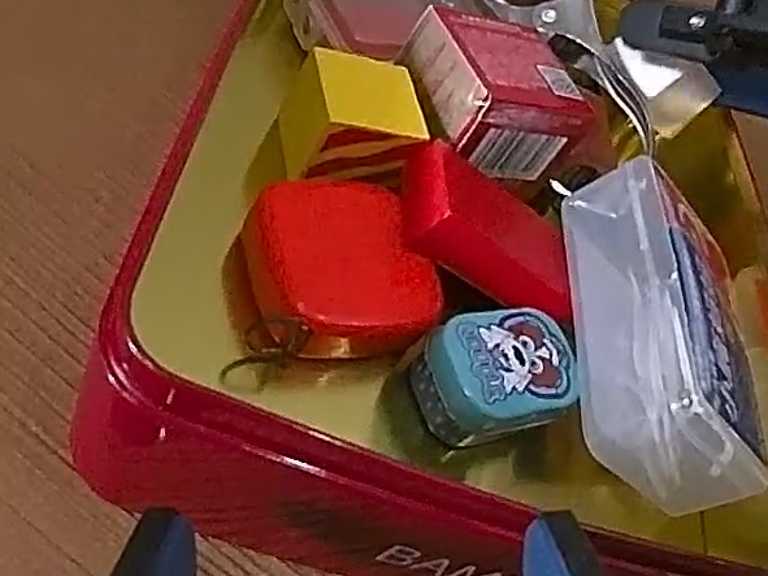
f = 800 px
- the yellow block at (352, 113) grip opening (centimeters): 4
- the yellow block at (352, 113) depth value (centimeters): 21
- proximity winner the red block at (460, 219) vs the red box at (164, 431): red box
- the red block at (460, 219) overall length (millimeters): 61
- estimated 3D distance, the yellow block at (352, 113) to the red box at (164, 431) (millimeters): 113
